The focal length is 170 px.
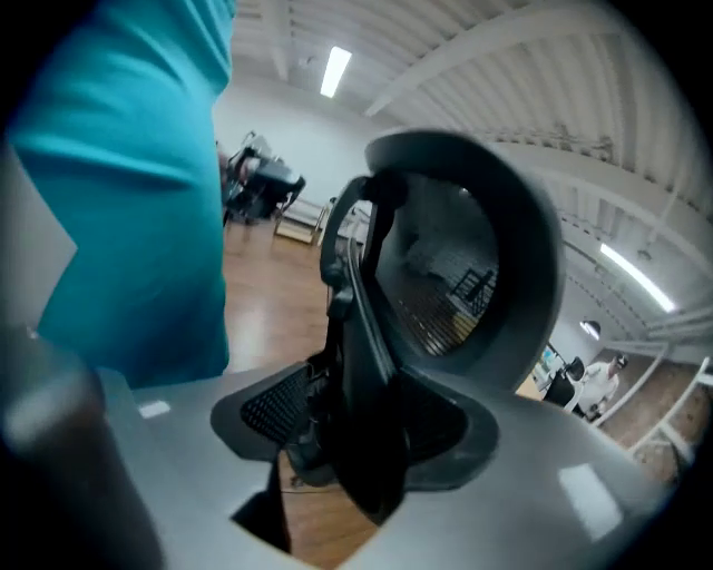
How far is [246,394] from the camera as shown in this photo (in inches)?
1.89

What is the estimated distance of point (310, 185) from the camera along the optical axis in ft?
10.433

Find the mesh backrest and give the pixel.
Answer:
(467, 267)

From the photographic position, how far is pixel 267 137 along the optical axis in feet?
8.381
